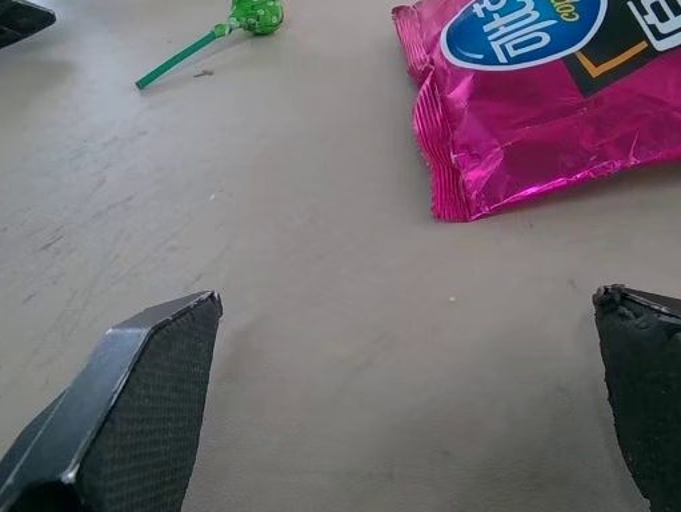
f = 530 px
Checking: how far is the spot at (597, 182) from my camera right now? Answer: approx. 13.2 centimetres
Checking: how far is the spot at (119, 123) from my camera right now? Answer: approx. 19.6 centimetres
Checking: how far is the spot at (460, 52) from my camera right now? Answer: approx. 15.4 centimetres
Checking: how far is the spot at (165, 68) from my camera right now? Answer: approx. 21.5 centimetres
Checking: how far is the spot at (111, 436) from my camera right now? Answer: approx. 6.1 centimetres
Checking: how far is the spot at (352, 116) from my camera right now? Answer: approx. 17.3 centimetres
